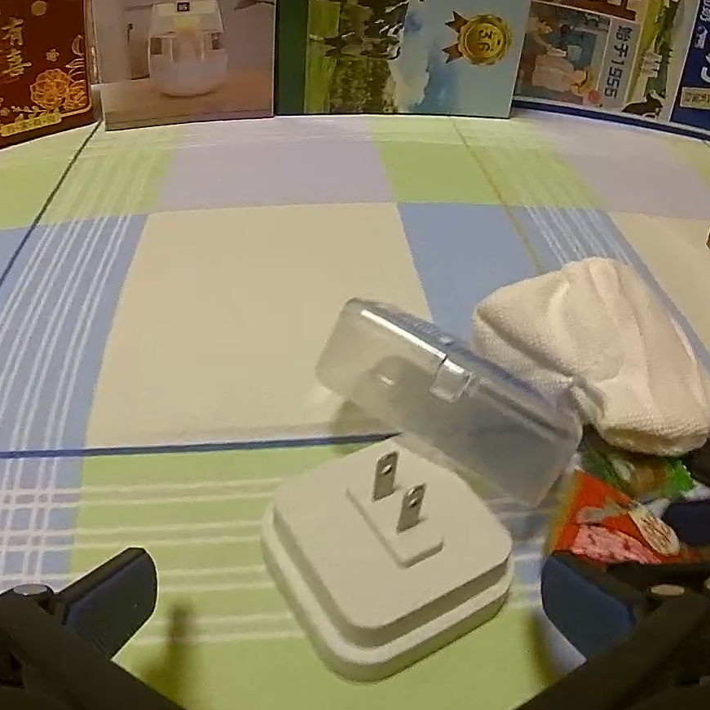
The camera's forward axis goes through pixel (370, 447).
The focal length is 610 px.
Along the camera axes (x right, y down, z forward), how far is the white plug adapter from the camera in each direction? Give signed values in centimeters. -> 1.0, 4.0, 16.2
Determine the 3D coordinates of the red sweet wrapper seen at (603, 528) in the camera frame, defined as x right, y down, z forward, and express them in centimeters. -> 8.3, 4.0, 18.6
